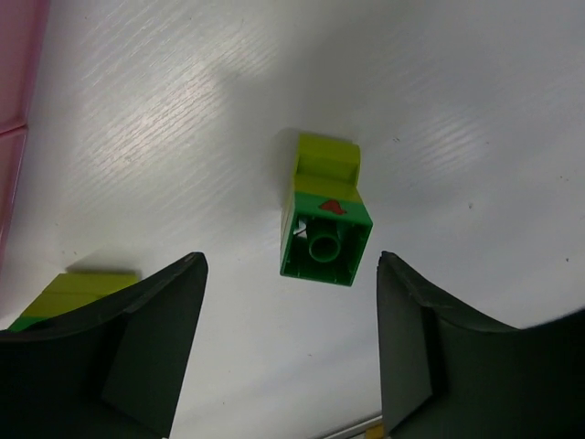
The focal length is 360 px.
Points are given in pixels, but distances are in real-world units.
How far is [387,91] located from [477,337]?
0.467 ft

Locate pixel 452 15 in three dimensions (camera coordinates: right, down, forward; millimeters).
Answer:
(72, -94, 161)

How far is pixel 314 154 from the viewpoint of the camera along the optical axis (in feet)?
0.570

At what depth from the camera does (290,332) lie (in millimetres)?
248

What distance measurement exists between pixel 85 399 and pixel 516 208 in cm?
22.3

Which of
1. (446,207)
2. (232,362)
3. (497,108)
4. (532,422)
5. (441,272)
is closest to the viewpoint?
(532,422)

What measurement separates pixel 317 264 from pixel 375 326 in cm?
11.2

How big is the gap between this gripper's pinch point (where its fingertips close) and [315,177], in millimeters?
50

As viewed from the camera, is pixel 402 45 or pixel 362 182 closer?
pixel 402 45

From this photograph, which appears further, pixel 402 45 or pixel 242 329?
pixel 242 329

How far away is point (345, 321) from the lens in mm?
244

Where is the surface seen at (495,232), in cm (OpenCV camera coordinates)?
(12.2, 0.6, 21.4)

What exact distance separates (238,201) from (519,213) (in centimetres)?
16.4

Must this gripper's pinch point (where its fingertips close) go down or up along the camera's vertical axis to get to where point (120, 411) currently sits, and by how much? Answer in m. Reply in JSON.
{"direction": "down", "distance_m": 0.027}

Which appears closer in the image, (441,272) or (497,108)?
(497,108)

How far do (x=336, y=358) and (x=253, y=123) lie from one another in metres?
0.176

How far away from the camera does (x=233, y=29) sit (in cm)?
16.3

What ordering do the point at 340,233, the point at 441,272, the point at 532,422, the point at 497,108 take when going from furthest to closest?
1. the point at 441,272
2. the point at 497,108
3. the point at 340,233
4. the point at 532,422

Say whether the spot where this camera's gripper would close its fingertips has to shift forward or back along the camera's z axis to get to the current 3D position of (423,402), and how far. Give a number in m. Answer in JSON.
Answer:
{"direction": "back", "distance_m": 0.063}

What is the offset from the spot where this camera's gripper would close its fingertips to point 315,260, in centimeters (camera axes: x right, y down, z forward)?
(1.6, 0.0, 0.7)

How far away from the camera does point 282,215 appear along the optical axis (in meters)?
0.206

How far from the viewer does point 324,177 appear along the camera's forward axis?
0.177 metres

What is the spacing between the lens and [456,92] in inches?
6.96

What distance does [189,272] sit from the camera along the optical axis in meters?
0.131

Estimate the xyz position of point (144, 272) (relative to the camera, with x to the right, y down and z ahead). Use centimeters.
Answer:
(-9.2, 3.1, 22.3)

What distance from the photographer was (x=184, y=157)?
7.47 inches

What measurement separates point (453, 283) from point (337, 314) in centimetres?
7.8
